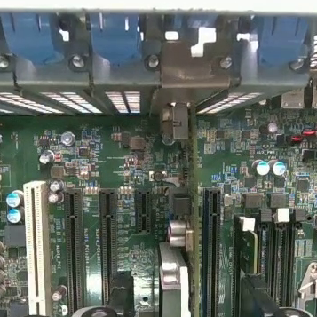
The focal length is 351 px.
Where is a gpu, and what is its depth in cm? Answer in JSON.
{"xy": [175, 311], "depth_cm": 14.2}
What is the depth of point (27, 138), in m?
0.20
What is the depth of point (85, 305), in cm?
21.3
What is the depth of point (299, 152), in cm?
21.3
